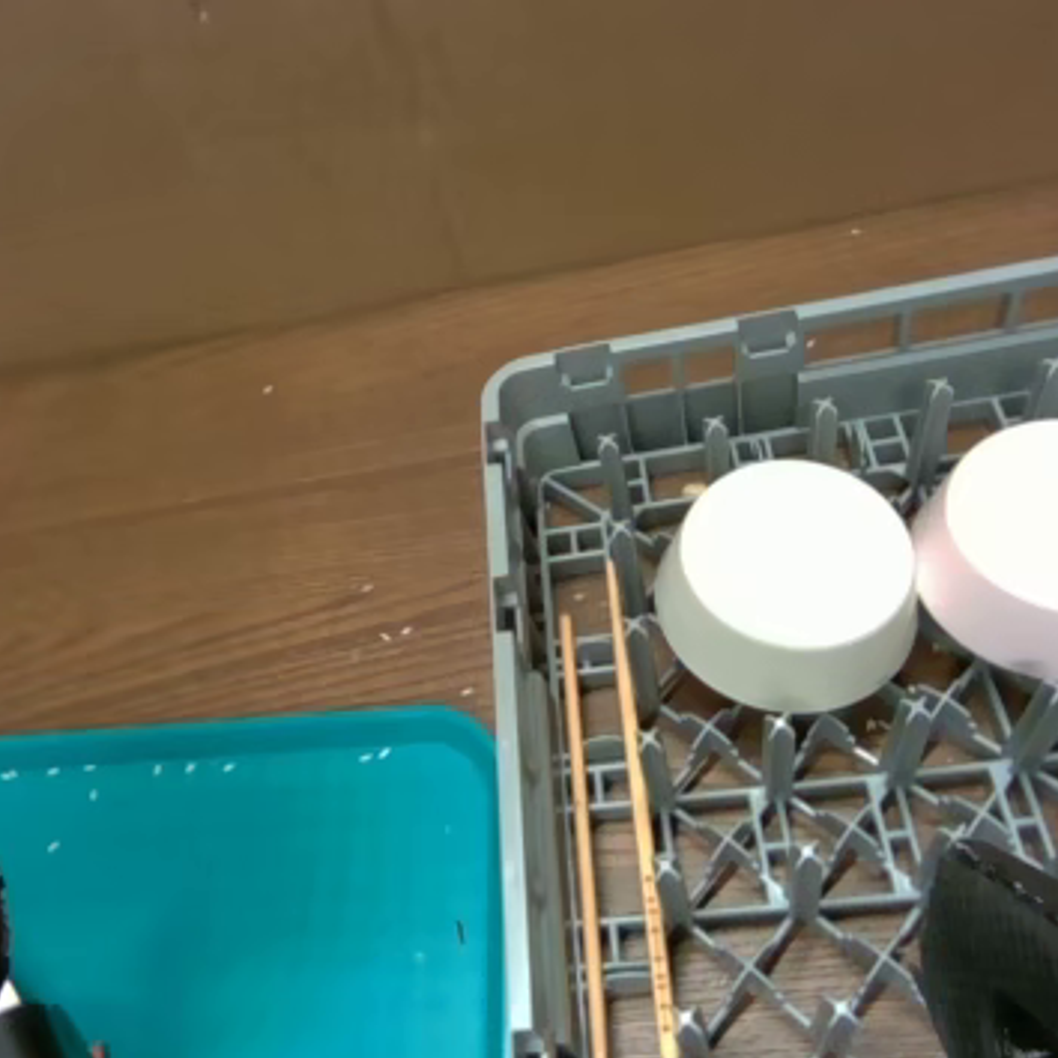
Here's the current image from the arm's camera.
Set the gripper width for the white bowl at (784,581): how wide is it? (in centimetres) 10.8 cm
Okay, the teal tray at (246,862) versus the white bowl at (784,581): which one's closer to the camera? the white bowl
